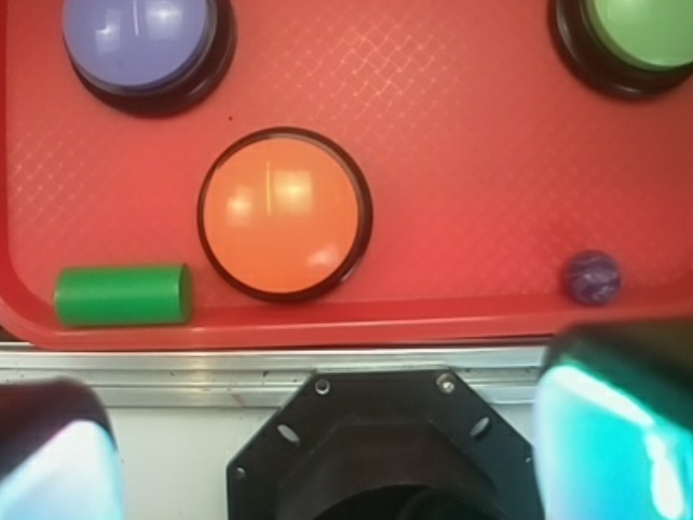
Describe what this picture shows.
A red tray holds three domed buttons in orange, purple-blue and light green, along with a green cylinder and a small purple ball, with parts of a gripper visible at the bottom.

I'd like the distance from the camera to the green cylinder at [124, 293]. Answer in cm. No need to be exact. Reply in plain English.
Approximately 27 cm.

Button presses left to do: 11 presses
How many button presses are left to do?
There are 11 presses left to do.

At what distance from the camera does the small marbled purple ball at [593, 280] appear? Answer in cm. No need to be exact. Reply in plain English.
27 cm.

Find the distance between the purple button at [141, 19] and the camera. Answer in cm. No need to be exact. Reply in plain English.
Roughly 25 cm.

